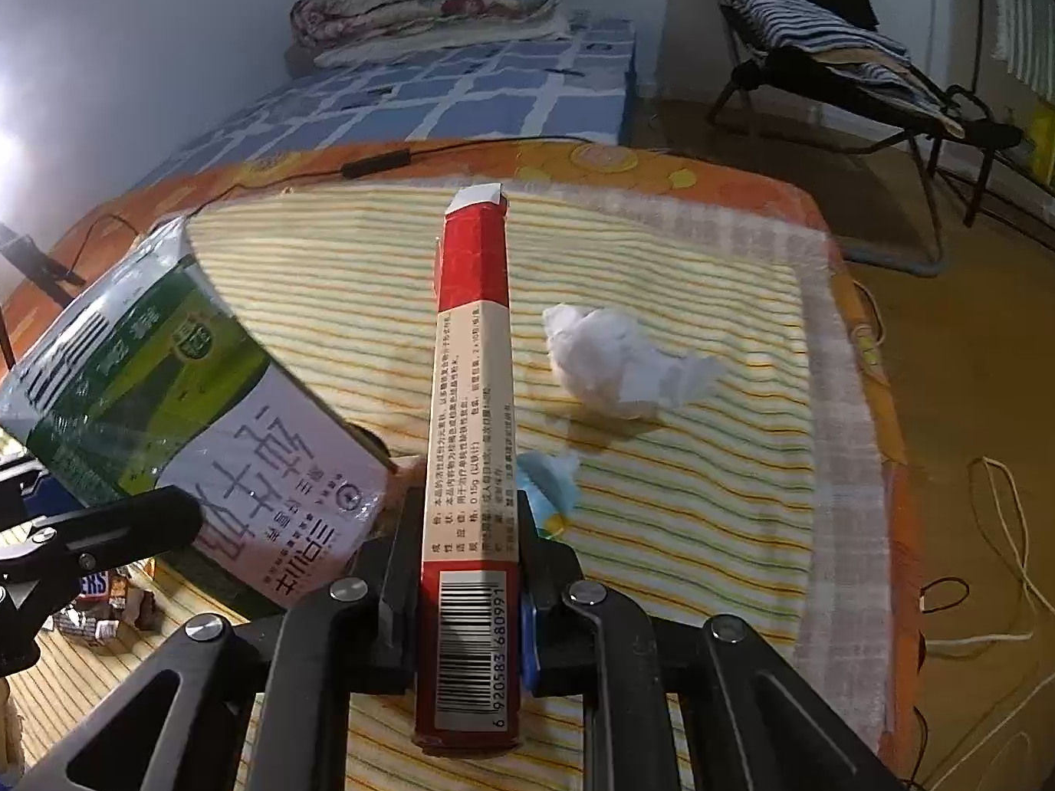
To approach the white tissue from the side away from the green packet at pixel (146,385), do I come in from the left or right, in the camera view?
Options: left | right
right
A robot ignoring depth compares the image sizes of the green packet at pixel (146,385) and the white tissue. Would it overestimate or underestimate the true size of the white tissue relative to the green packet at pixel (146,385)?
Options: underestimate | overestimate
underestimate
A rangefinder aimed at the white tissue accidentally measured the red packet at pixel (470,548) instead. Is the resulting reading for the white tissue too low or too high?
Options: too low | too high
too low
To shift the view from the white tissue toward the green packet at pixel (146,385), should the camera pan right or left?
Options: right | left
left
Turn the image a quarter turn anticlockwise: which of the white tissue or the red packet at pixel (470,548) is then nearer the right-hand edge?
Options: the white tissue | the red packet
the red packet
